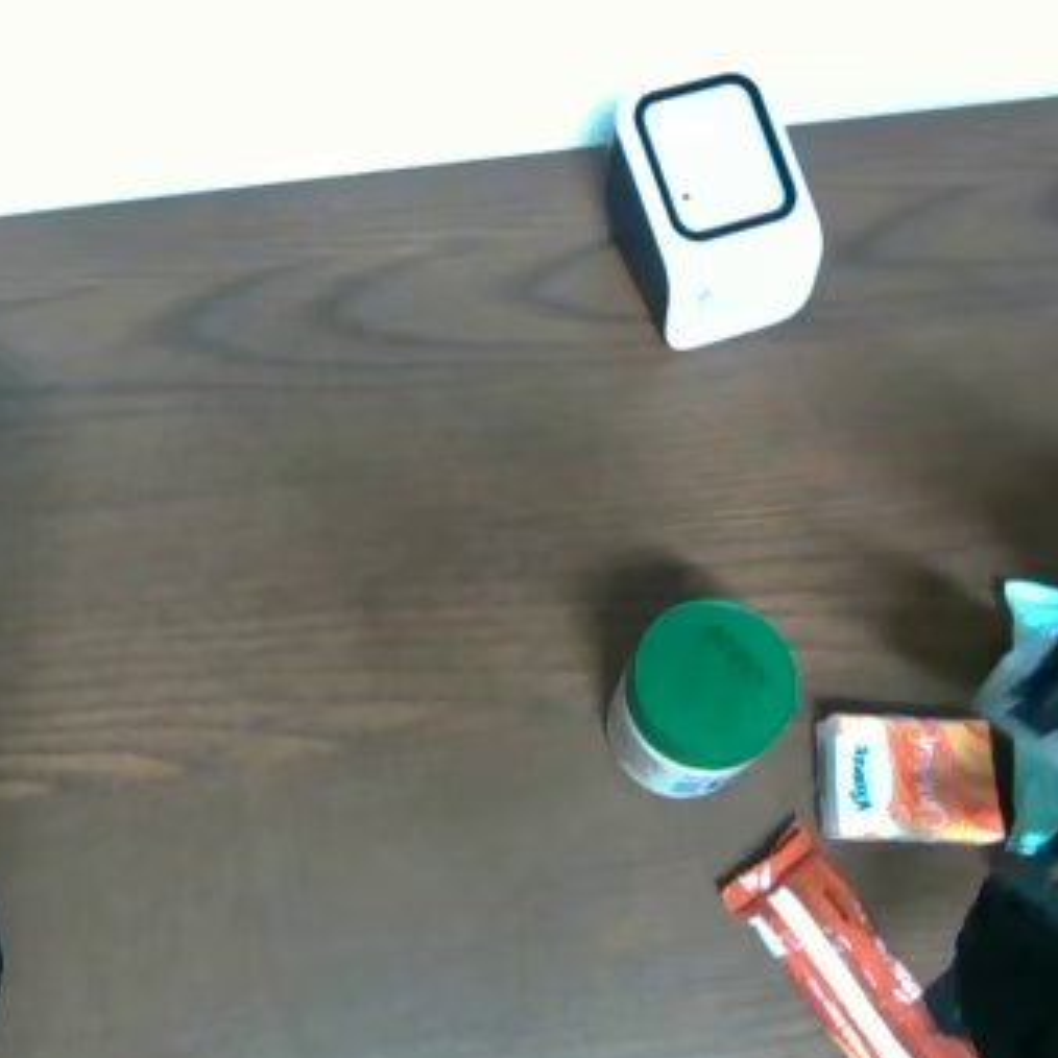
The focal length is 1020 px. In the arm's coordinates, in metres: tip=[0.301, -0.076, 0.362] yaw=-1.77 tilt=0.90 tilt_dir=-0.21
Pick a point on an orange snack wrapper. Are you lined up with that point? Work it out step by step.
Orange snack wrapper: pixel (787, 893)
Going straight down, the gripper lands at: (445, 1019)
Error right in the picture ~ 0.151 m
Error up in the picture ~ 0.053 m
Picture right, in the arm's axes = (cos(yaw), sin(yaw)) = (cos(-1.77), sin(-1.77)) = (-0.198, -0.980)
Picture up, in the arm's axes = (-sin(yaw), cos(yaw)) = (0.980, -0.198)
Move = error right * picture right + error up * picture up = 0.151 * (-0.198, -0.980) + 0.053 * (0.980, -0.198) = (0.022, -0.158) m
Target = tip + move = (0.301, -0.076) + (0.022, -0.158) = (0.323, -0.234) m
Distance to move = sqrt(0.022**2 + (-0.158)**2) = 0.160 m
Lined up (within 0.02 m)? 0.160 >= 0.02, so no
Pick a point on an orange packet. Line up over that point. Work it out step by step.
Orange packet: pixel (906, 765)
Going straight down, the gripper lands at: (445, 1019)
Error right in the picture ~ 0.200 m
Error up in the picture ~ 0.104 m
Picture right, in the arm's axes = (cos(yaw), sin(yaw)) = (cos(-1.77), sin(-1.77)) = (-0.198, -0.980)
Picture up, in the arm's axes = (-sin(yaw), cos(yaw)) = (0.980, -0.198)
Move = error right * picture right + error up * picture up = 0.200 * (-0.198, -0.980) + 0.104 * (0.980, -0.198) = (0.062, -0.217) m
Target = tip + move = (0.301, -0.076) + (0.062, -0.217) = (0.363, -0.293) m
Distance to move = sqrt(0.062**2 + (-0.217)**2) = 0.226 m
Lined up before the move (within 0.02 m)? 0.226 >= 0.02, so no
